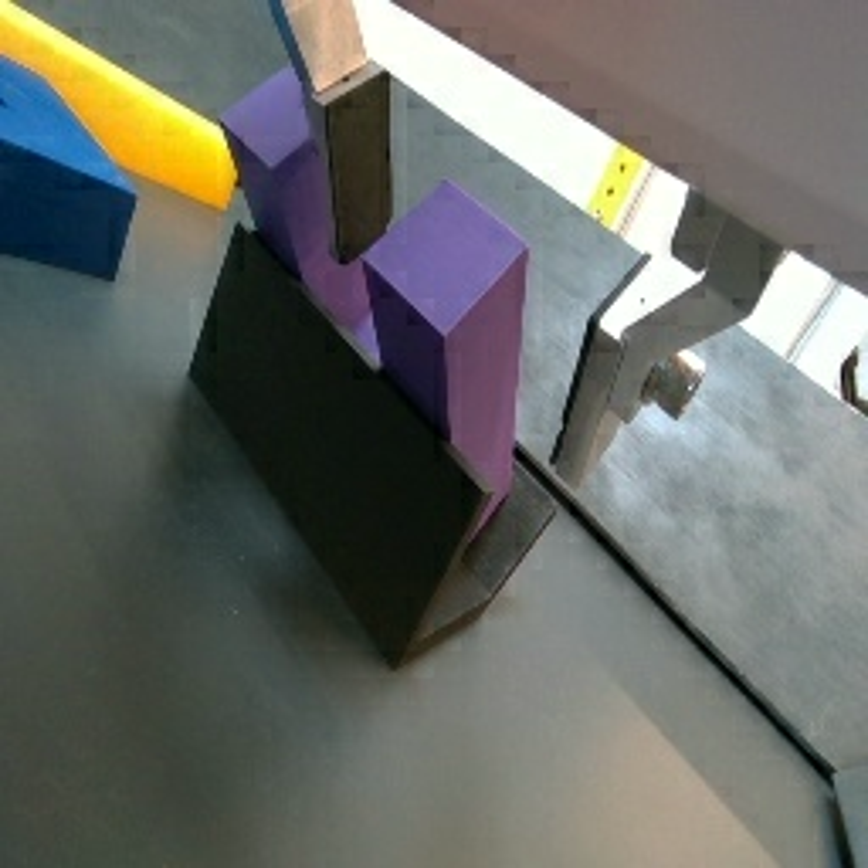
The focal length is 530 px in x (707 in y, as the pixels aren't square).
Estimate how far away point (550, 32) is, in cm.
7.1
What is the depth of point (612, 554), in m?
0.348
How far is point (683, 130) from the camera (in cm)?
6.5
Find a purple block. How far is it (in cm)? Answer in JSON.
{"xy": [449, 283], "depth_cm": 12.7}
